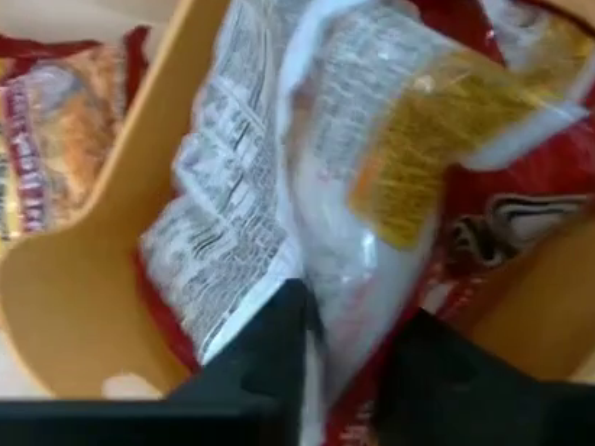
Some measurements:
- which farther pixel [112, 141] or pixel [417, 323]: pixel [112, 141]
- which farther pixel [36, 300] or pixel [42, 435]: pixel [36, 300]
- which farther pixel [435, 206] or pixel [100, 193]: pixel [100, 193]
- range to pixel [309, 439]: 87 millimetres
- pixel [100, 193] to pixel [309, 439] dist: 115 millimetres
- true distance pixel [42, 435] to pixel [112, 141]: 169 millimetres
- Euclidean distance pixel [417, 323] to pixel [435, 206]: 20 millimetres
